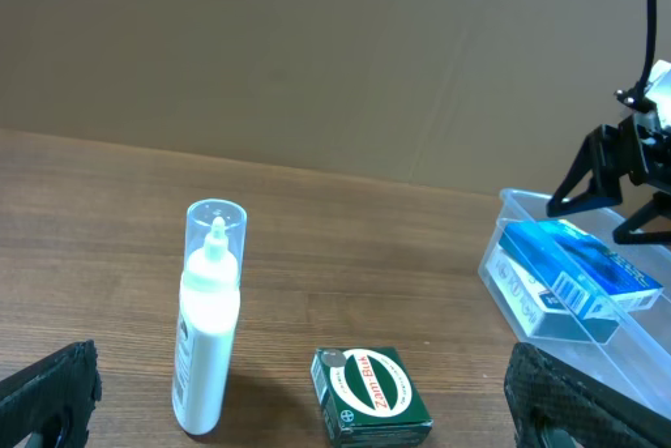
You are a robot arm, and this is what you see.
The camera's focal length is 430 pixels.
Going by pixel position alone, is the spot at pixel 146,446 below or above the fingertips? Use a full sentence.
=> In the 2D image, the spot at pixel 146,446 is below the fingertips.
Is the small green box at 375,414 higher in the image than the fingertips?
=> No.
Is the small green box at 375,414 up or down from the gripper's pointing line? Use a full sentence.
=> For pointing at the small green box at 375,414, the required vertical shift in the gripper frame is down.
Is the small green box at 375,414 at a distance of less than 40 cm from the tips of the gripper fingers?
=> Yes
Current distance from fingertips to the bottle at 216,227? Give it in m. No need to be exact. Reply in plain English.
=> Straight-line range from the fingertips to the bottle at 216,227: 0.11 m.
